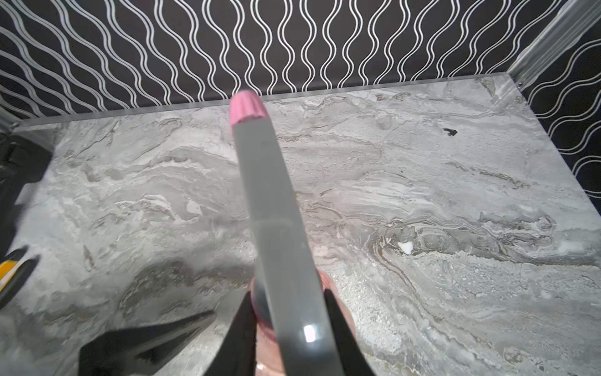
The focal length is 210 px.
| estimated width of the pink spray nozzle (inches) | 0.6 |
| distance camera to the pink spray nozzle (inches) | 3.4 |
